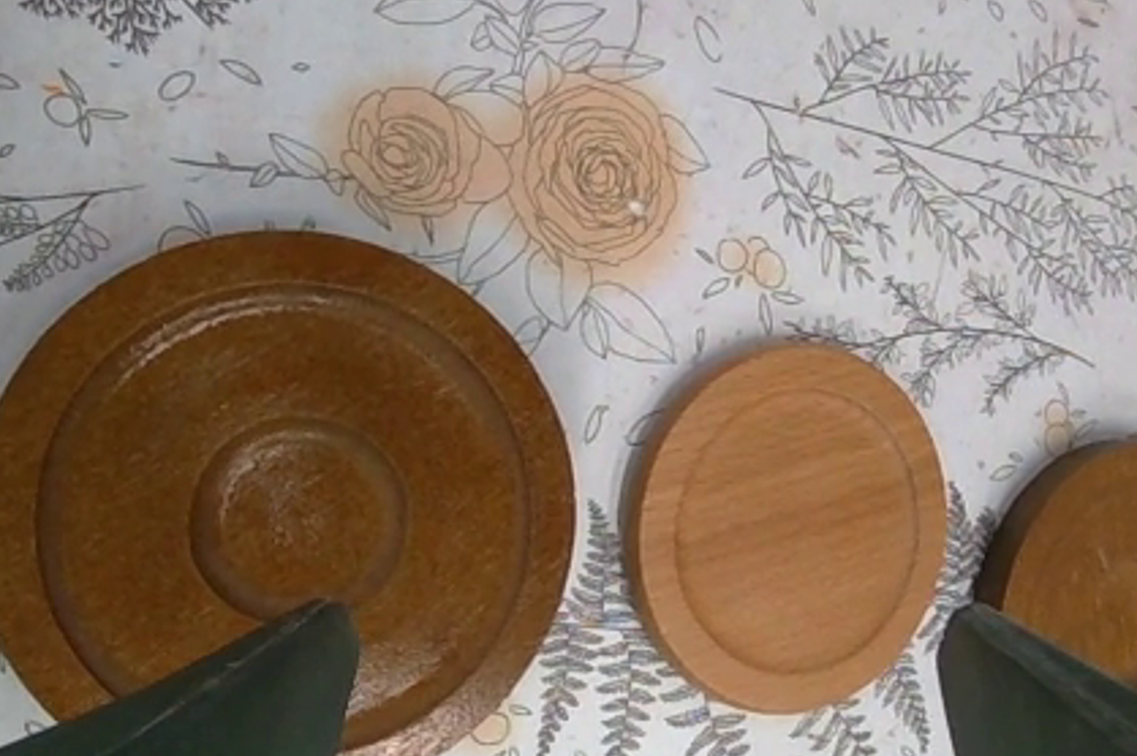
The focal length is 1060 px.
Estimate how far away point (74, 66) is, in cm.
18.8
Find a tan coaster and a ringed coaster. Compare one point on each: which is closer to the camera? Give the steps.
Tan coaster: at (787, 523), depth ≈ 25.5 cm
Ringed coaster: at (270, 496), depth ≈ 20.2 cm
Compare the depths: 20.2 < 25.5
Closer to the camera: ringed coaster
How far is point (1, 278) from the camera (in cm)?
18.6
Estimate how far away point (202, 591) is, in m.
0.196
